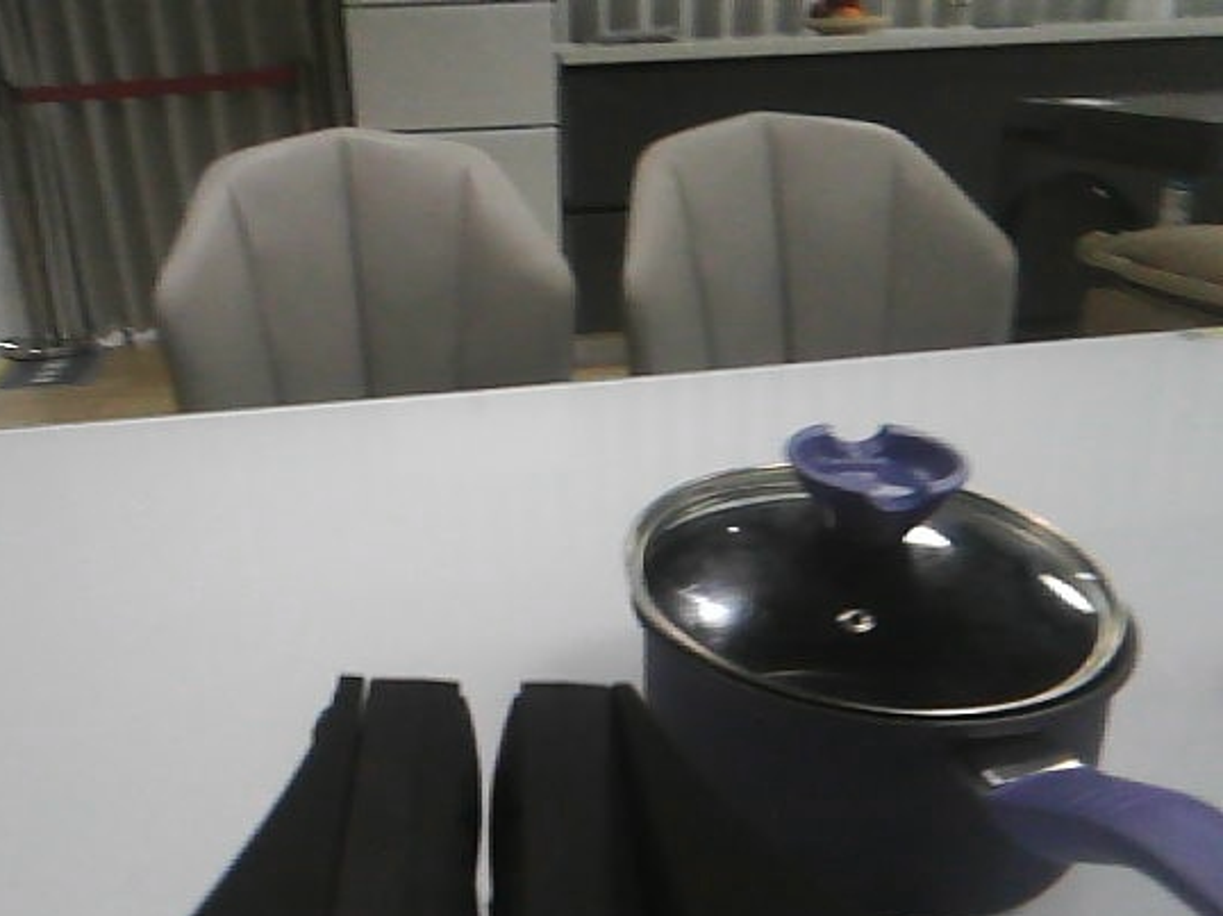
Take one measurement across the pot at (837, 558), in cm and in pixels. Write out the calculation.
Physical span ≈ 16.4 cm
Opposite edges: (790, 441), (1004, 908)
Span in pixels = √((1004 − 790)² + (908 − 441)²) = 514 px
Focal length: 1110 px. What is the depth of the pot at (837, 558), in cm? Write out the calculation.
Depth = focal length × physical span ÷ span in pixels = 1110 × 16.4 ÷ 514 = 35.4 cm
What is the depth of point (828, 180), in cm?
140.6
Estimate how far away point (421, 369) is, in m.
1.40
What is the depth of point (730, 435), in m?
0.81
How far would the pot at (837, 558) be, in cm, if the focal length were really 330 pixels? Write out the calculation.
Depth = focal length × physical span ÷ span in pixels = 330 × 16.4 ÷ 514 = 10.5 cm
